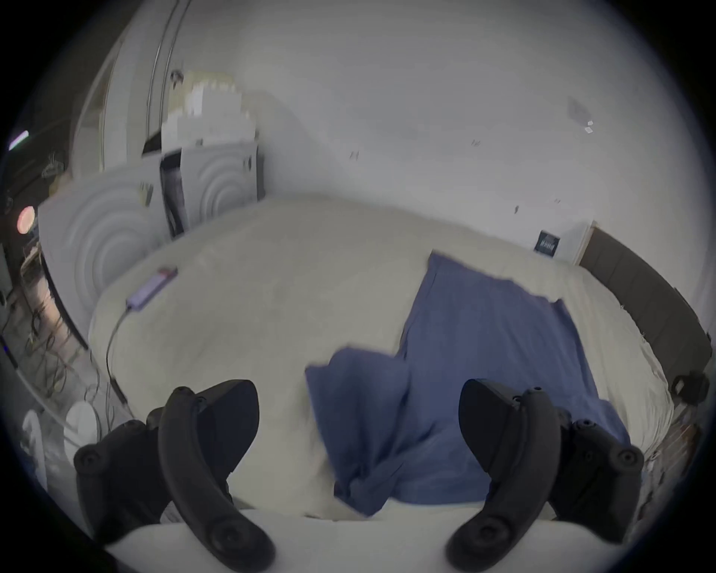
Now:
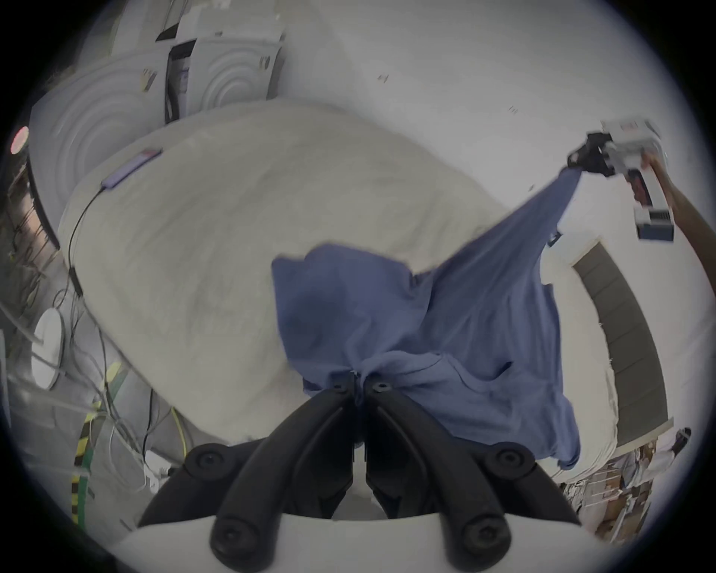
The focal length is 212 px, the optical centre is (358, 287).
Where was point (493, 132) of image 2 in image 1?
[461, 172]
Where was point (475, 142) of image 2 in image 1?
[449, 187]
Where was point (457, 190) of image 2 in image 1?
[443, 242]
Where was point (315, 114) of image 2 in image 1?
[305, 206]
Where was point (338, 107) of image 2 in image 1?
[322, 191]
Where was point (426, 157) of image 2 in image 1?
[410, 219]
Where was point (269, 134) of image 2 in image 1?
[272, 239]
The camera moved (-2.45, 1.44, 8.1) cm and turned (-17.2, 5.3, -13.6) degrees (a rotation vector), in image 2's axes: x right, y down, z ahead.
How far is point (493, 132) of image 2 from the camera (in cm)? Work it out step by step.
Match in image 1: (461, 172)
Lens distortion: too large to triangulate
Depth by eye ~ 71.4 cm
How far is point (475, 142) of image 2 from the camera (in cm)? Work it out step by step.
Match in image 1: (449, 187)
Lens distortion: too large to triangulate
Depth by eye ~ 78.6 cm
